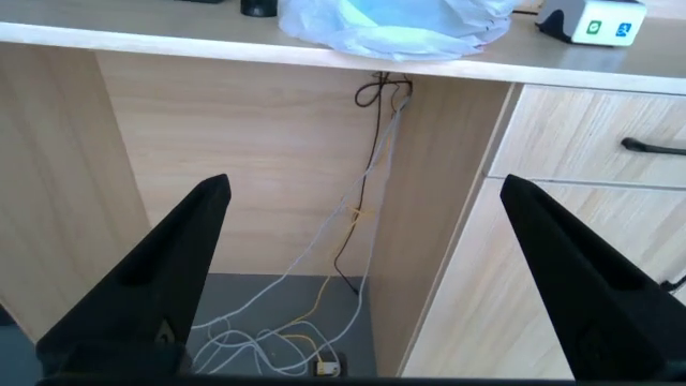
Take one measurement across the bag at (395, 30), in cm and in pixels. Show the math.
Actual span ≈ 25.8 cm
Endpoints: (282, 30), (507, 30)
Span in pixels = 507 − 282 = 225 px
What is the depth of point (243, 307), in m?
1.171
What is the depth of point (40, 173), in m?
0.683
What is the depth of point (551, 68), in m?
0.377
